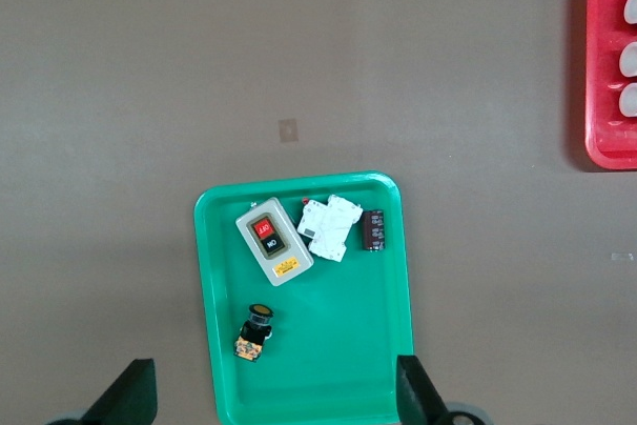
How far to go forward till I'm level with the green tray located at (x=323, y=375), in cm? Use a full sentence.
In the gripper's forward direction, the gap from the tips to the green tray located at (x=323, y=375) measures 37.6 centimetres.

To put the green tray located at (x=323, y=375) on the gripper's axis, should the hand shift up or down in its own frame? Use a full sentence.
For pointing at the green tray located at (x=323, y=375), the required vertical shift in gripper coordinates is down.

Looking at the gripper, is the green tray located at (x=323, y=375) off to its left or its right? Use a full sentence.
Compared with the jaws, the green tray located at (x=323, y=375) is off to the right.

